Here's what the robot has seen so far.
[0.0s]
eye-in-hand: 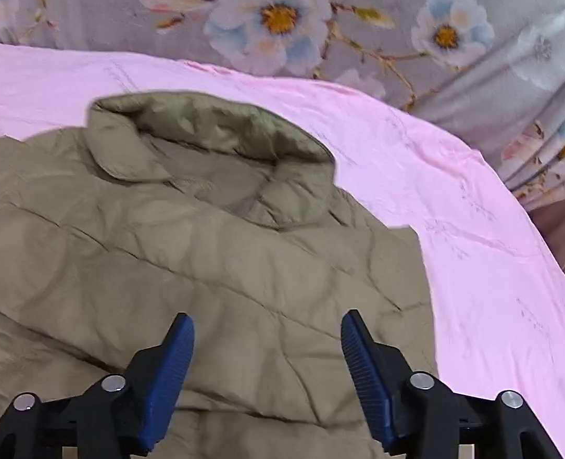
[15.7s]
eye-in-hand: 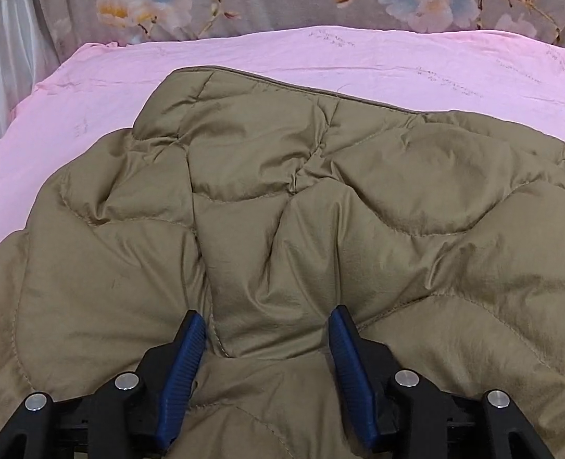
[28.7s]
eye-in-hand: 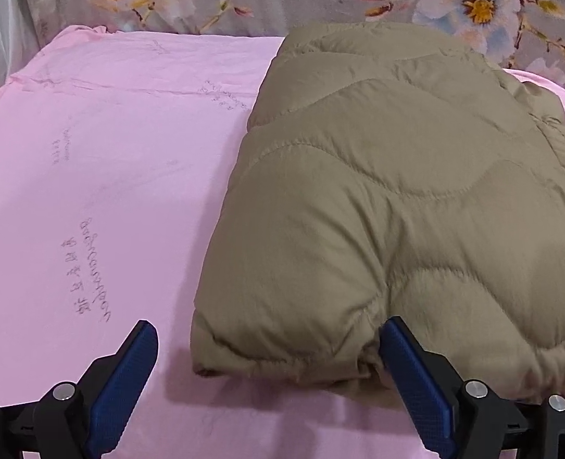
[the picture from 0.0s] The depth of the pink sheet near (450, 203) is 518 millimeters.
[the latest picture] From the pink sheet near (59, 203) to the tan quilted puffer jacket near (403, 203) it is 310 millimeters.
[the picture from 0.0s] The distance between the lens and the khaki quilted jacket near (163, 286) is 201 millimeters.
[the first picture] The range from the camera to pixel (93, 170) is 276 millimeters.
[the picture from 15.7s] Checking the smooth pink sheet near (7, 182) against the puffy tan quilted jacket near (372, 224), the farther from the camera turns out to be the smooth pink sheet.
